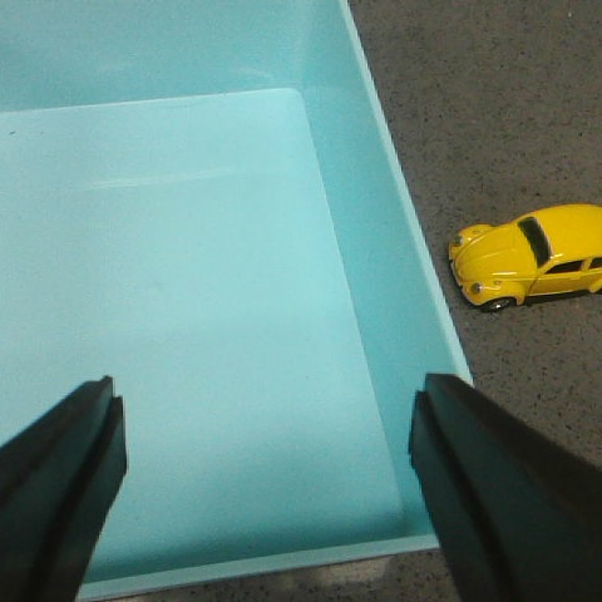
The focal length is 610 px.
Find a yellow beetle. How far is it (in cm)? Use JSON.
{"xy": [559, 250], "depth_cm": 31.7}
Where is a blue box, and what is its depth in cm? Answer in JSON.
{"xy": [149, 195], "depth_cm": 37.6}
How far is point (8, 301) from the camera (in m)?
0.338
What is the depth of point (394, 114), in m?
0.418
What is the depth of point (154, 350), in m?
0.324
